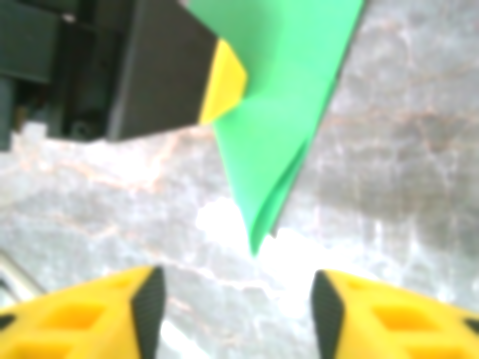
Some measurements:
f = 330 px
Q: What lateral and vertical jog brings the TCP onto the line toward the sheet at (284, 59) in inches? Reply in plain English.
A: For a straight-on approach to the sheet at (284, 59), shift the end effector 0.9 inches to the right and 1.8 inches up.
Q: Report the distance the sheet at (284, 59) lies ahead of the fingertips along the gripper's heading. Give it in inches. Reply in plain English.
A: Along the gripper's pointing direction, the sheet at (284, 59) lies ahead of the fingertips by 3.7 inches.
